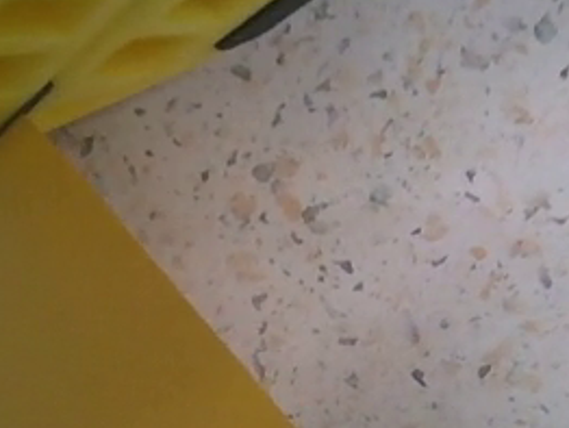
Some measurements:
The distance between the lens and the point at 448,329 is 121 mm.
Relative to the camera, the point at 176,90 sits at a depth of 132 mm.
From where the picture was taken, the point at 255,196 is about 127 mm away.
